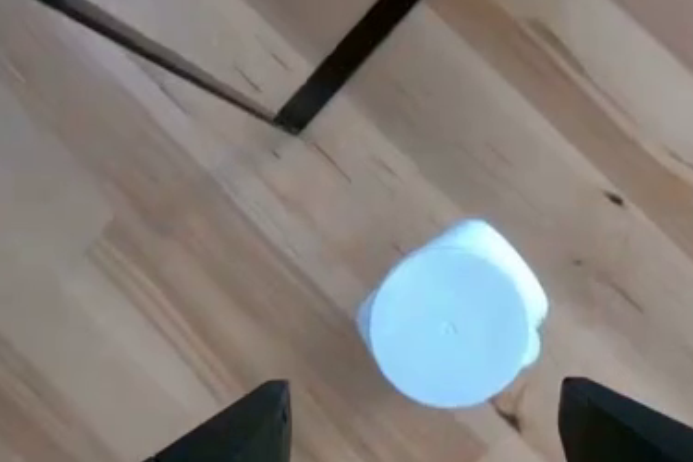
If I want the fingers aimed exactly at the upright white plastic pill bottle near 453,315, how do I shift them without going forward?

0.7 centimetres to the right, 0.2 centimetres up

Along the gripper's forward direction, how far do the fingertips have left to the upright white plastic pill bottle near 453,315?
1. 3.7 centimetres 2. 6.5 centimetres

1.

